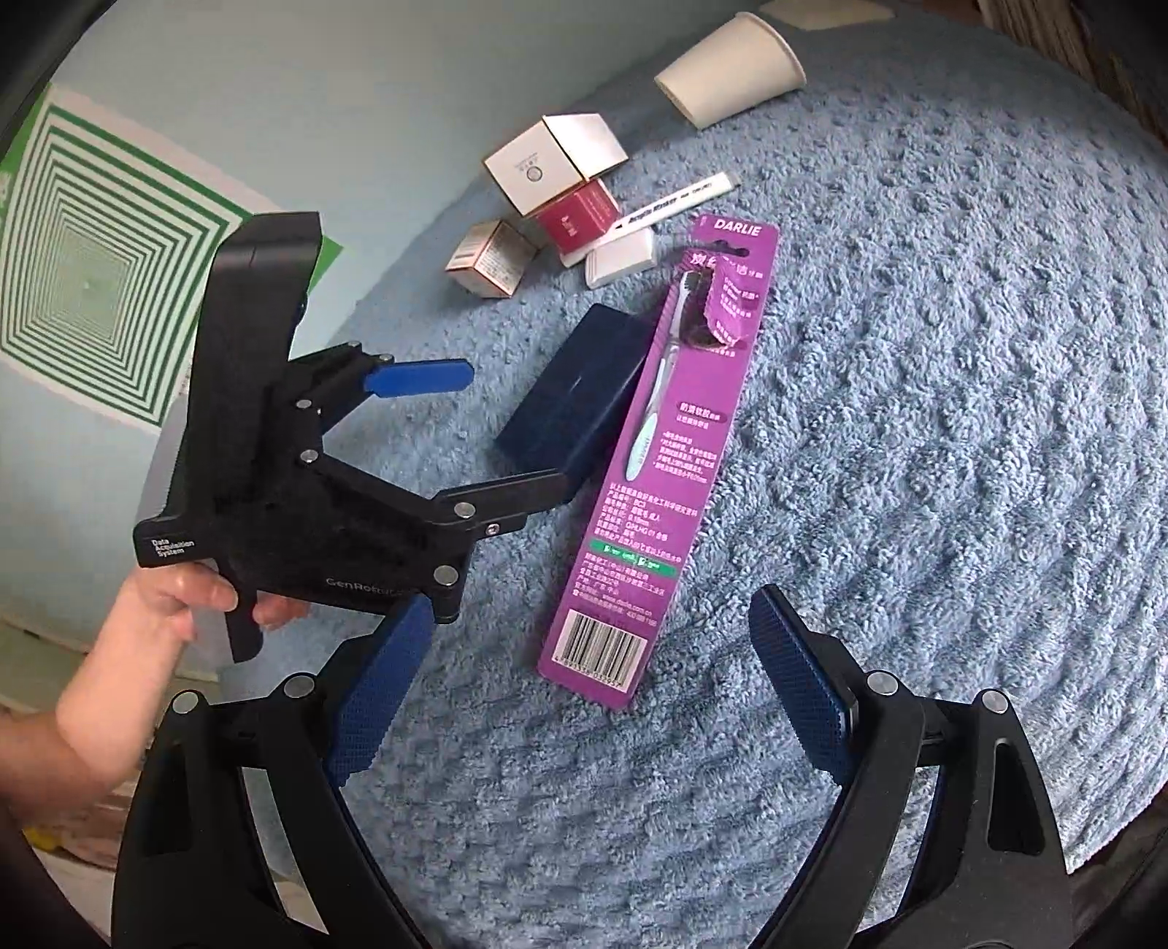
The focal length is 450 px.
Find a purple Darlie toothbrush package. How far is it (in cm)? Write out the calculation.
Pixel: (658, 467)
Opposite edges: (618, 441), (716, 475)
Size in pixels = sqrt((716 - 618)^2 + (475 - 441)^2) = 104 px
True size: about 4.2 cm
Distance = focal length * true size / size in pixels = 450 * 4.2 / 104 = 18.2 cm
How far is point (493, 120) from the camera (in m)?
0.372
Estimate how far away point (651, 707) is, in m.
0.158
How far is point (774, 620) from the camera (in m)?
0.097
